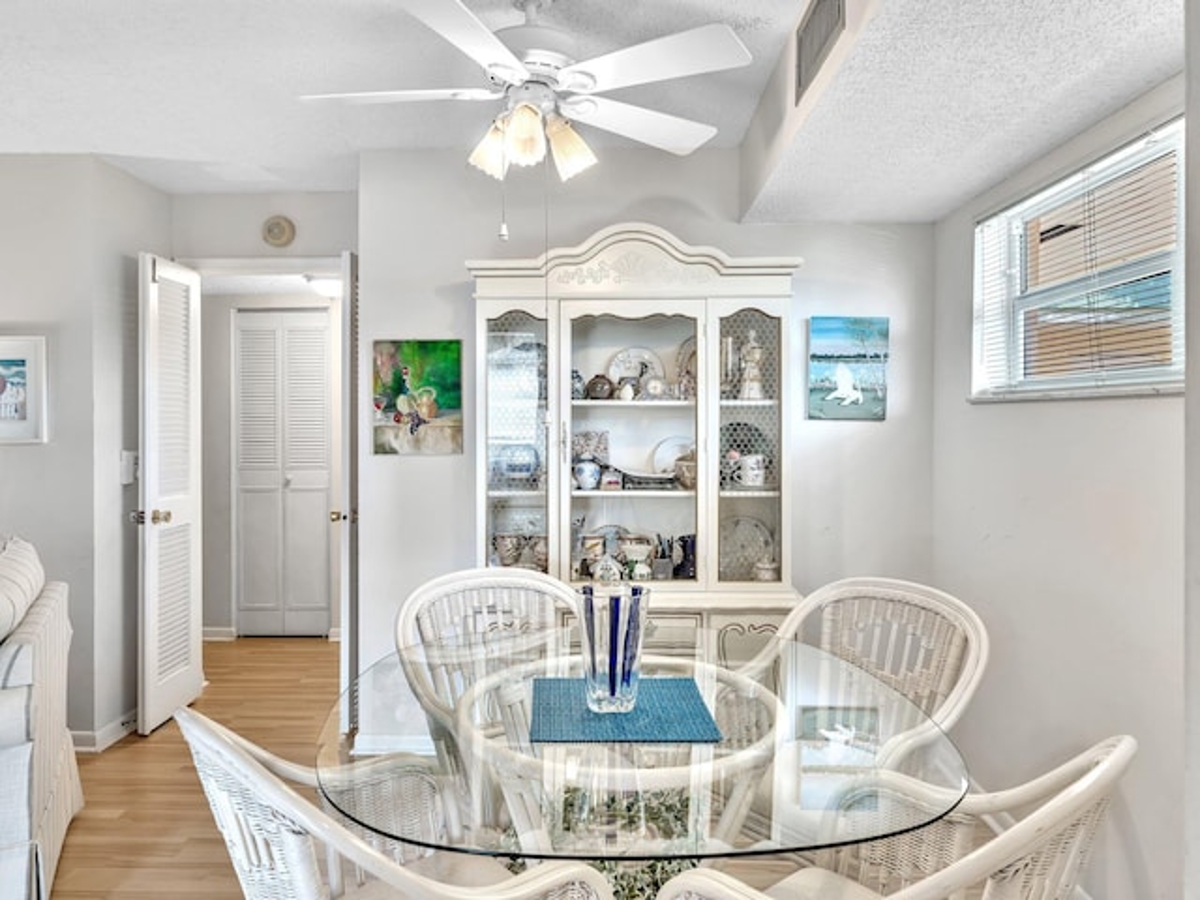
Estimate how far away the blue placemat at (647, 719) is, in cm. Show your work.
Edges: (530, 710), (710, 710)
Actual size ≈ 37.4 cm
Size in pixels = 710 - 530 = 180 px
Focal length ≈ 820 px
Depth = focal length · actual size / size in pixels = 820 · 37.4 / 180 = 170.4 cm
